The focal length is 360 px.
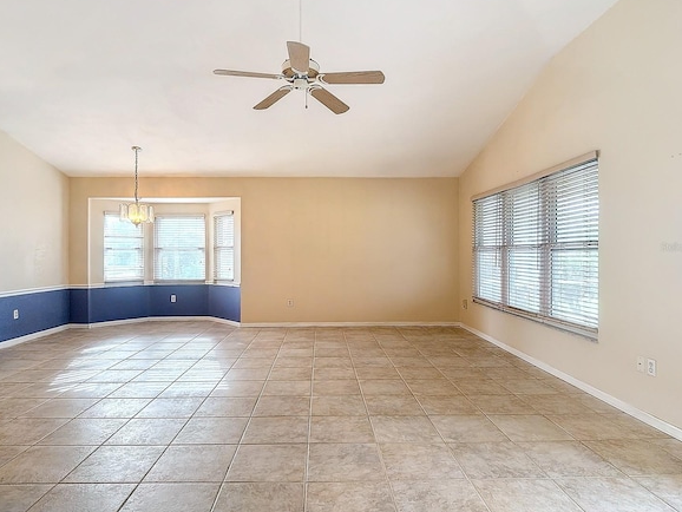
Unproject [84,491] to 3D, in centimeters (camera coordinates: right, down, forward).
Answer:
(-142, 130, 197)

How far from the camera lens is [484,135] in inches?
201

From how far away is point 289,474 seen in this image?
2.15 metres

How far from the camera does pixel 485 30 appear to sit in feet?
10.9

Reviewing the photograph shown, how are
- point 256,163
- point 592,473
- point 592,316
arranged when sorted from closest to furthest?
point 592,473 < point 592,316 < point 256,163

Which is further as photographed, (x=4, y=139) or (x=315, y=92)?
(x=4, y=139)

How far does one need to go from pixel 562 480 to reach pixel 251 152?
5.07 metres

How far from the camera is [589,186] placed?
3435mm

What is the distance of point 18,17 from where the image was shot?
298 cm

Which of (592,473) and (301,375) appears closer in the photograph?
(592,473)

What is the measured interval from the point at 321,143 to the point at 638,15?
3.53m

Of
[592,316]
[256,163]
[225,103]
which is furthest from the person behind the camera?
[256,163]

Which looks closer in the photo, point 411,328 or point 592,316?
point 592,316

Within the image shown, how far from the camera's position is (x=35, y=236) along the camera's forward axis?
5.38 m

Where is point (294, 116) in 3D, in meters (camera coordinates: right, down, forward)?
(-0.60, -1.79, 4.54)

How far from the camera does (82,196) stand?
6.15 meters

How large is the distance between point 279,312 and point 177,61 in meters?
4.07

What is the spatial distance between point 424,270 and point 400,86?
10.9 feet

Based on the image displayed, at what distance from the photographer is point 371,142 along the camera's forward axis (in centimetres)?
523

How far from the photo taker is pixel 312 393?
3.39m

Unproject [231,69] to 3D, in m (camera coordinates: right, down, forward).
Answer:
(-1.16, -1.98, 3.71)

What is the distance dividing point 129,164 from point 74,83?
2.09 m

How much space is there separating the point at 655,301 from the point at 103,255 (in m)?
7.63
